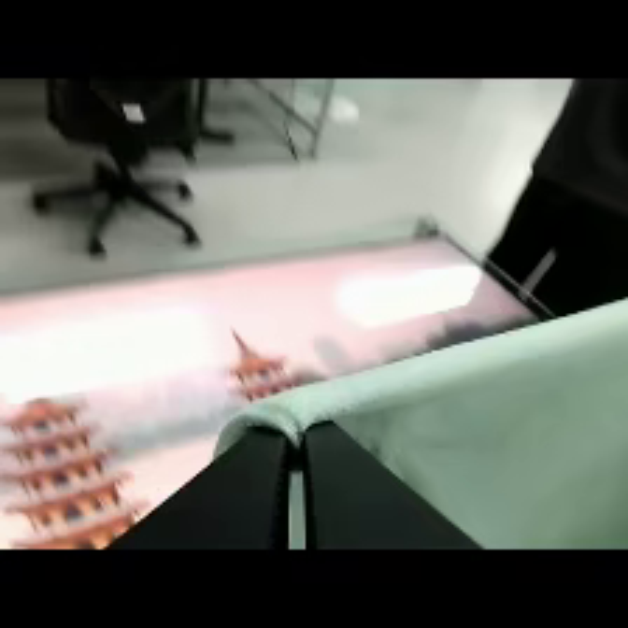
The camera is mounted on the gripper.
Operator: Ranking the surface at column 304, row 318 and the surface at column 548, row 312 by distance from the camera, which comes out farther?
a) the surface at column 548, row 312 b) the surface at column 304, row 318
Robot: a)
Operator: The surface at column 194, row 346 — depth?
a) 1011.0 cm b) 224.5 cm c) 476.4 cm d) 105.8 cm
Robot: d)
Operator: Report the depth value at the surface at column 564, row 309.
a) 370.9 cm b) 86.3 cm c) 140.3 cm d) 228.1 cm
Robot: c)
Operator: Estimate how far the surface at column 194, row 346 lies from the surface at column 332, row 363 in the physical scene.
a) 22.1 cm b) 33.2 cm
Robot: a)
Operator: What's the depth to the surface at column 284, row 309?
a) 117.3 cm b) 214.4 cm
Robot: a)
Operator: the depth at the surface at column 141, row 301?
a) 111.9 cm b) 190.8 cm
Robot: a)
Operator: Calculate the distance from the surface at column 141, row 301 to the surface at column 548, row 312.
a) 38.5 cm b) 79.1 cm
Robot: b)
